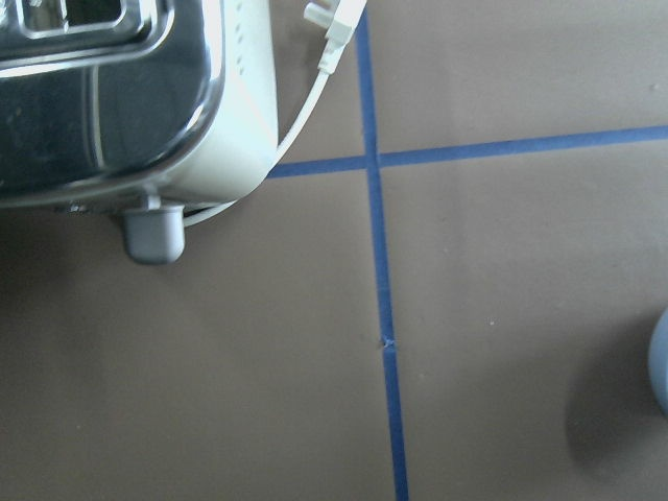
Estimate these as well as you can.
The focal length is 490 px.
Operator: Tell me the distance from the viewpoint to the spot at (169, 160). Measure in metres. Tell me briefly.
Robot: In camera coordinates, the spot at (169, 160) has a depth of 0.180 metres.
Operator: how far away is the spot at (355, 21) from the spot at (574, 191)
Measure in metres. Tell me briefly.
Robot: The spot at (574, 191) and the spot at (355, 21) sit about 0.196 metres from each other.
Operator: Estimate depth: the spot at (397, 442). Measure in metres. Tell me briefly.
Robot: The spot at (397, 442) has a depth from the camera of 0.362 metres.
Operator: Need depth of the spot at (574, 191) from the camera. Measure in metres. Tell me briefly.
Robot: The range from the camera to the spot at (574, 191) is 0.352 metres.
